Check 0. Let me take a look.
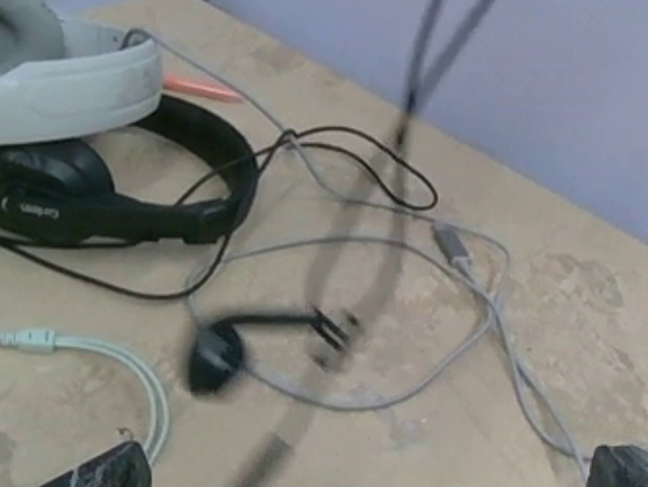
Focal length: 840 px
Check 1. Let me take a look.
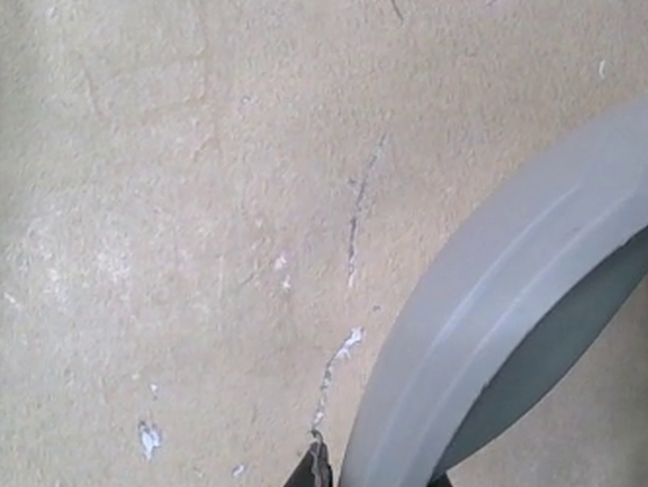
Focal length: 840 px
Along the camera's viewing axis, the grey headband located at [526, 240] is 10.2 centimeters out.
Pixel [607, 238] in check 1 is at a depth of 10.0 centimeters.
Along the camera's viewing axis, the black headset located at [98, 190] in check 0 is 52.5 centimeters out.
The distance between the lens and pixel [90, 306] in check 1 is 20.7 centimeters.
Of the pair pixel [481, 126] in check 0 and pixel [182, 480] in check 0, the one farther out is pixel [481, 126] in check 0.
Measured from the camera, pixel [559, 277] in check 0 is 66.6 centimeters away.
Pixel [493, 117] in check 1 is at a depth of 19.6 centimeters.
